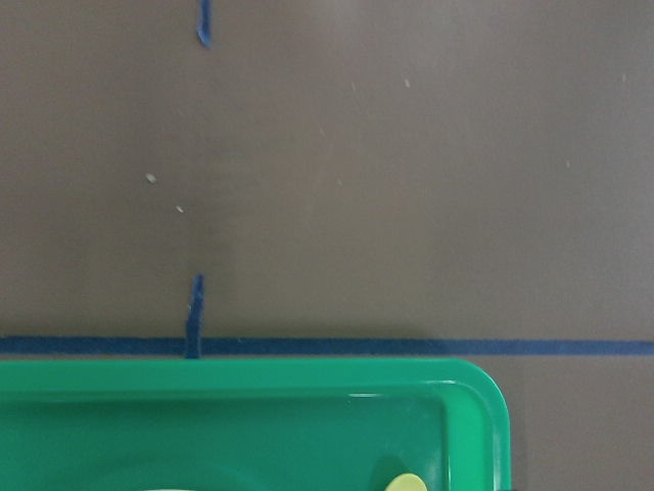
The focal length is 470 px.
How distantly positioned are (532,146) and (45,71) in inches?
11.88

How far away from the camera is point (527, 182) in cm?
31.4

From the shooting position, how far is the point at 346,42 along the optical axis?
0.985ft

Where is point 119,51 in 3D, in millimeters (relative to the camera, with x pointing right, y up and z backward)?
(-121, 114, -275)

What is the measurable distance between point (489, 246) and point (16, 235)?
0.28m

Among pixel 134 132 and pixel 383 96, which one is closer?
pixel 134 132

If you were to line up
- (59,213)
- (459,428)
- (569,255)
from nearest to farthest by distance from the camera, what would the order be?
(59,213) < (459,428) < (569,255)

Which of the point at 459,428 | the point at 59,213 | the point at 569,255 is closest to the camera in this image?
the point at 59,213

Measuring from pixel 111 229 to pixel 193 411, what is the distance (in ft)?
0.37

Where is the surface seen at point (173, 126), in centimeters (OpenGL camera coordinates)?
(-8.9, 7.0, -27.6)

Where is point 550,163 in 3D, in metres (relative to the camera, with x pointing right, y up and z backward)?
(0.150, 0.057, -0.318)

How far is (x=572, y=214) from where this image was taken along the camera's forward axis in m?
0.32

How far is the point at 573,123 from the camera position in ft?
1.06

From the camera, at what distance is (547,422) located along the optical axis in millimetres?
303

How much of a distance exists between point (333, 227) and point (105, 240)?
0.13 metres

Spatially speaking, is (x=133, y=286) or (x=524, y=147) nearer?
(x=133, y=286)

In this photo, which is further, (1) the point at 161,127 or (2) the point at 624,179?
(2) the point at 624,179

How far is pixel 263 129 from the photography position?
284 millimetres

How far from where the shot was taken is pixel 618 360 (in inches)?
12.46

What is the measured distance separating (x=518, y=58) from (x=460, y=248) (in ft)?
0.45

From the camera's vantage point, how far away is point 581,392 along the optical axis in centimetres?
31.0

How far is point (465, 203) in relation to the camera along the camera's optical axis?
303 mm

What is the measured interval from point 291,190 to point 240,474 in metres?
0.16
